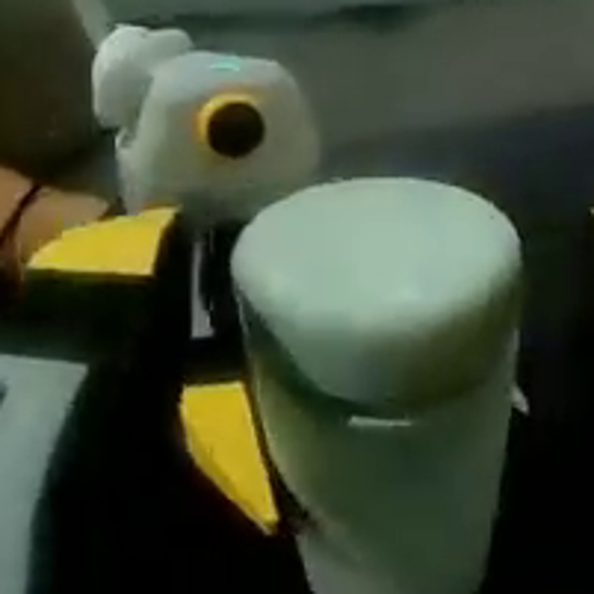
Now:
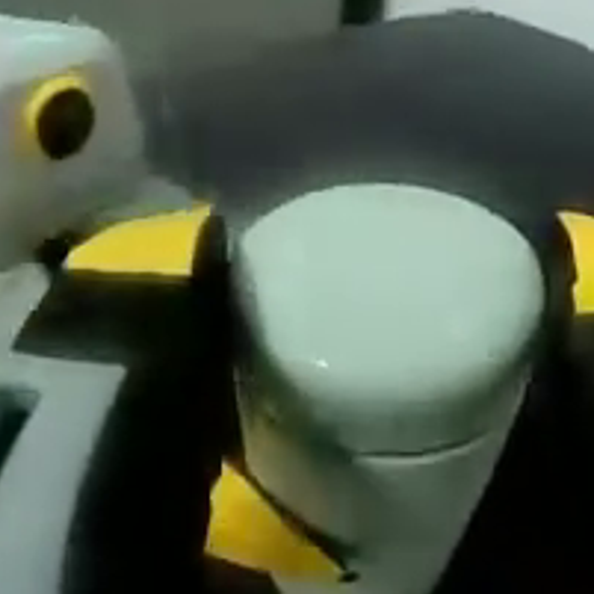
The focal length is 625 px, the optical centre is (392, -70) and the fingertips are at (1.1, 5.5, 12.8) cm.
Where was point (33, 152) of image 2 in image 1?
[206, 151]
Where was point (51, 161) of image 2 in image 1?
[224, 159]
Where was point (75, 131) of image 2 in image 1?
[247, 137]
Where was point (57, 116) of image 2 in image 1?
[225, 123]
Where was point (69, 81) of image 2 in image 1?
[238, 96]
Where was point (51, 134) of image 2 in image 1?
[222, 138]
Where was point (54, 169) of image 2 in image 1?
[227, 167]
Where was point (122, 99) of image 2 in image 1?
[299, 115]
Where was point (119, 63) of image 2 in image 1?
[300, 89]
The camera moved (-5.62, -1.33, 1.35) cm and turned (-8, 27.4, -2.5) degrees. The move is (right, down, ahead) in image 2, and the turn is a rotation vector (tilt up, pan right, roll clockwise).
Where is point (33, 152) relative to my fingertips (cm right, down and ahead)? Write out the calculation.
In image 1: (206, 151)
Lens distortion: too large to triangulate
Depth by eye: about 13.9 cm
Right of the camera: about -9.5 cm
Down from the camera: about 5.9 cm
Offset = (right, down, depth) - fingertips = (-9.5, 5.9, 13.9) - (1.1, 5.5, 12.8) = (-10.6, 0.4, 1.1) cm
Between the fingers? no
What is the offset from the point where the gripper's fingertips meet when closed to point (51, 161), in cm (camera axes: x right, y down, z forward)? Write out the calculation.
In image 1: (224, 159)
Lens distortion: too large to triangulate
Depth by eye: about 14.3 cm
Right of the camera: about -9.2 cm
Down from the camera: about 6.3 cm
Offset = (right, down, depth) - fingertips = (-9.2, 6.3, 14.3) - (1.1, 5.5, 12.8) = (-10.3, 0.8, 1.5) cm
Between the fingers? no
